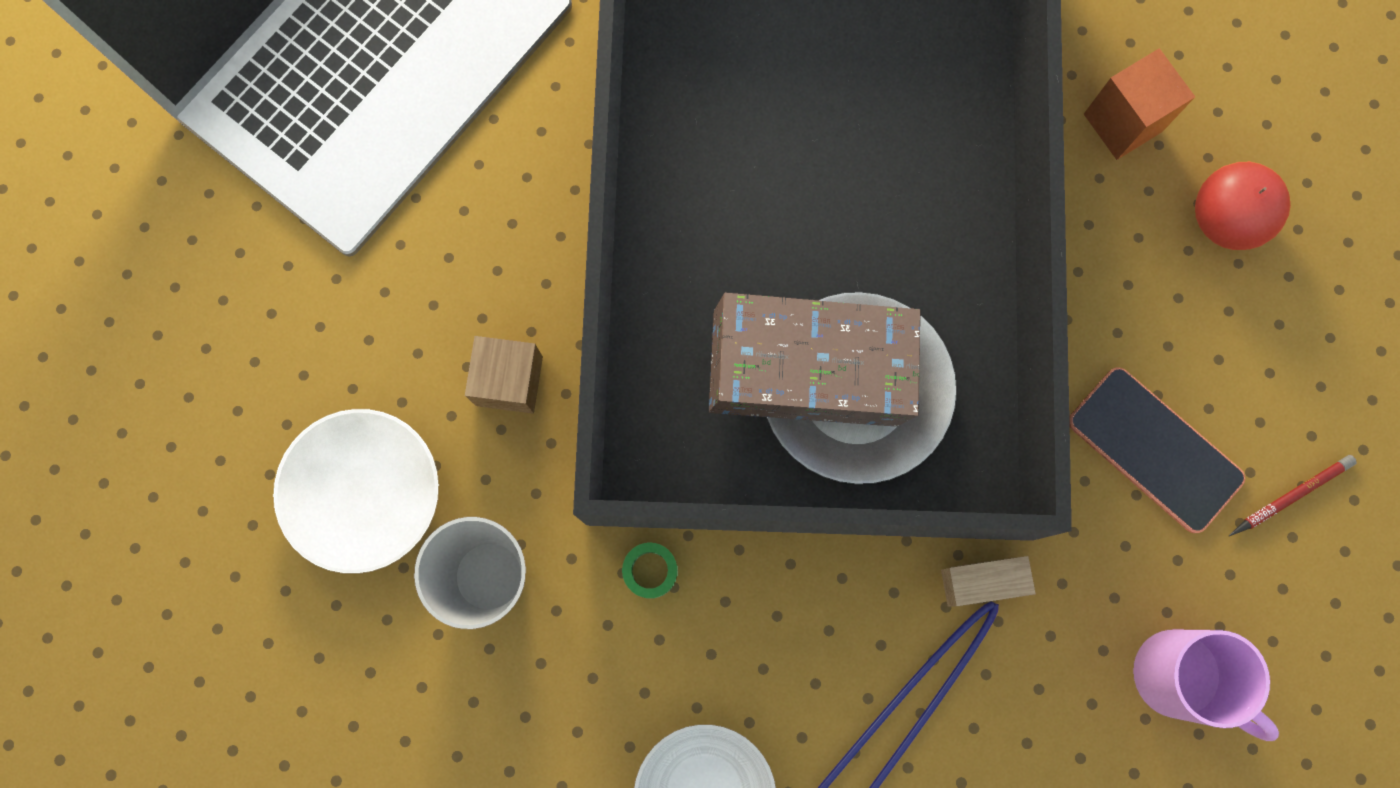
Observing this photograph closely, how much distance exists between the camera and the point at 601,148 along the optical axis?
1.05m

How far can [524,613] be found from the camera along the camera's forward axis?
3.601 feet

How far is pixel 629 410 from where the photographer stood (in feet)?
3.70

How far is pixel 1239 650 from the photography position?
1024 mm

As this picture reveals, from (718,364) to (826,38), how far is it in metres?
0.37

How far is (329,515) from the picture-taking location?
1109mm

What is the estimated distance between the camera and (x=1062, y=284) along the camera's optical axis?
102.7cm

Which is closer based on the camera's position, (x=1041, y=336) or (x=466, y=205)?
(x=1041, y=336)

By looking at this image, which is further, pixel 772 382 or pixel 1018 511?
pixel 1018 511

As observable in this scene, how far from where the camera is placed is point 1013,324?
114.1 centimetres

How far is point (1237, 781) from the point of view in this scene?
1070 millimetres

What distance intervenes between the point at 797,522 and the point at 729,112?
1.369 feet

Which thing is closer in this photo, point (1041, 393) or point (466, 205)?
point (1041, 393)

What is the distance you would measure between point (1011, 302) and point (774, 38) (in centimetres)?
34.0

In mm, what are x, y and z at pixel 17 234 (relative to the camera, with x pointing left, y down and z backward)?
(641, -150, -1162)

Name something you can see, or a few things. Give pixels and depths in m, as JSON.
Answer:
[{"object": "block", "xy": [988, 581], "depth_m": 1.062}]

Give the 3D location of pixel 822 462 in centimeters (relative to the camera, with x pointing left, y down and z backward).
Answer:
(-10.9, 6.1, -110.0)

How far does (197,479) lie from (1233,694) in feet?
3.04
